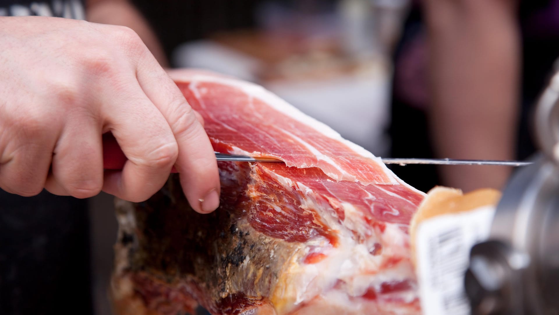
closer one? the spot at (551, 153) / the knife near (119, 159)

spot at (551, 153)

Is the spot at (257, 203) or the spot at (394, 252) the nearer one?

spot at (394, 252)

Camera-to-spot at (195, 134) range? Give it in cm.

40.6

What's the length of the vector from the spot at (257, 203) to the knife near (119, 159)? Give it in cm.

9.3

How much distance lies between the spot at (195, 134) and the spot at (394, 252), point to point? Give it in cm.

13.6

